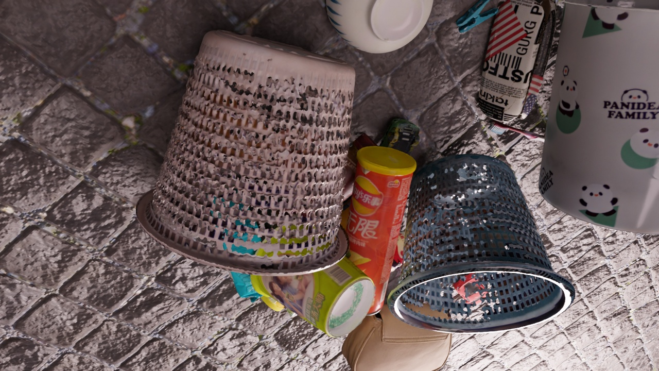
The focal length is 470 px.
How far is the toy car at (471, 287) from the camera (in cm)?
91.4
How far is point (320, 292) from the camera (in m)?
0.514
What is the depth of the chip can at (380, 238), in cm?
60.3
